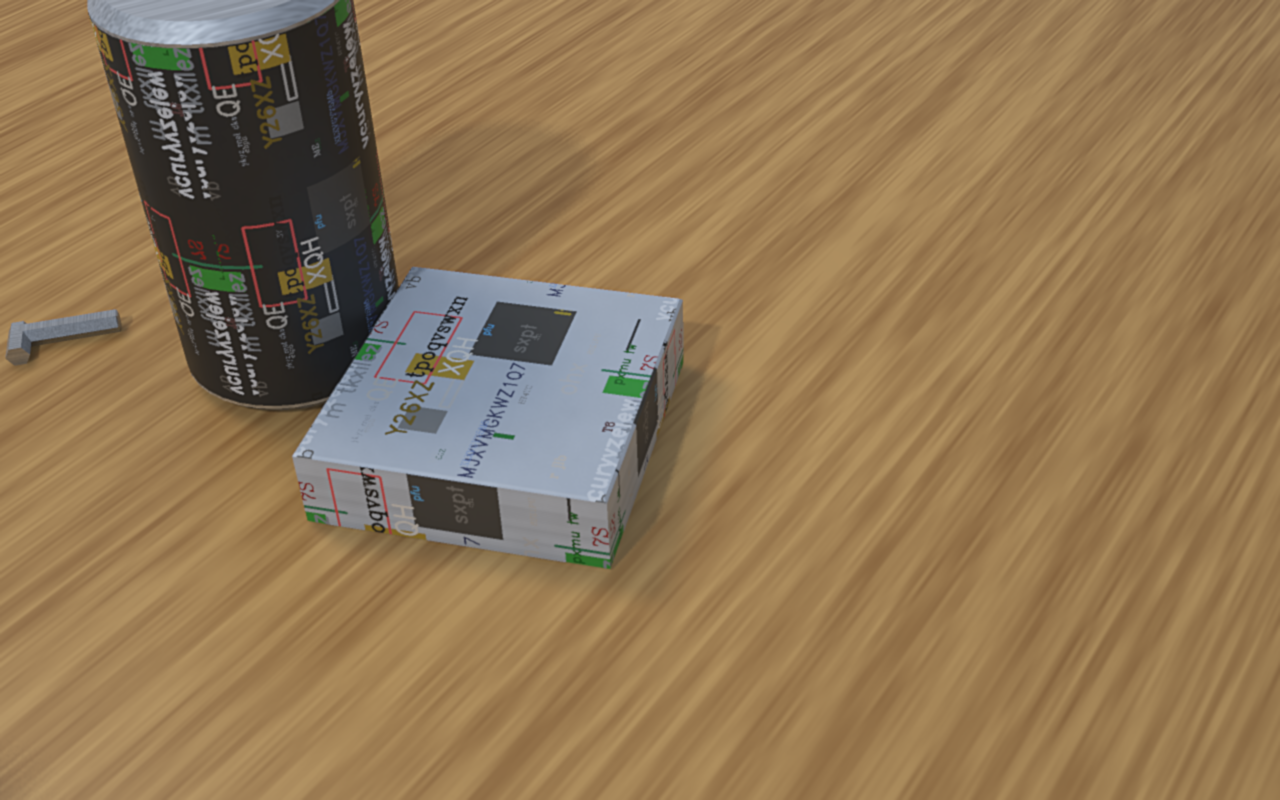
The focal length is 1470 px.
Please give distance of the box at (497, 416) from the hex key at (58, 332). ~16.0 centimeters
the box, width ~8.8 centimeters
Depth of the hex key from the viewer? ~45.7 centimeters
